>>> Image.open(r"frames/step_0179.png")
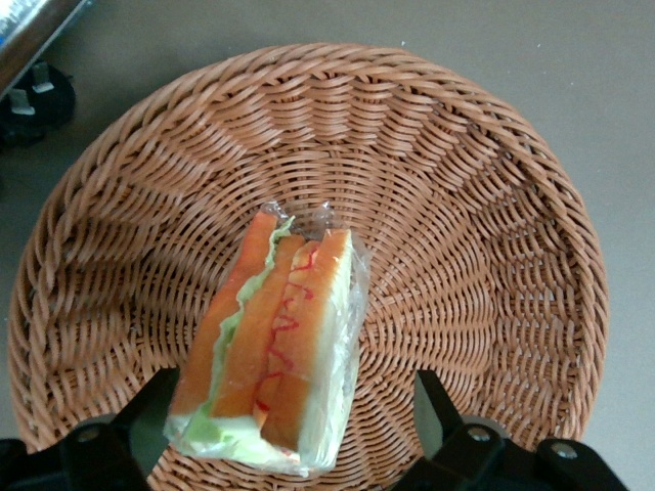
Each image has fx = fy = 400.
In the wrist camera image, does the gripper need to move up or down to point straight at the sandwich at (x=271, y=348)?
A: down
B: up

B

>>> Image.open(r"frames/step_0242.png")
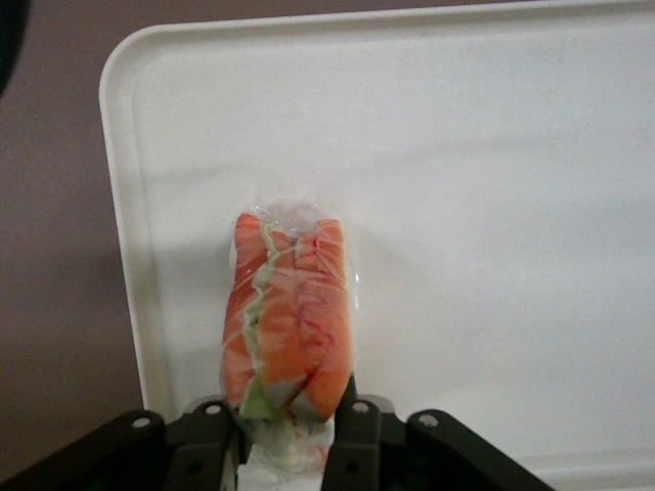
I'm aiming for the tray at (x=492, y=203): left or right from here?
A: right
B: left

A

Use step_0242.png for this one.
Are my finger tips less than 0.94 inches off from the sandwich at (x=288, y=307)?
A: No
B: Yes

A

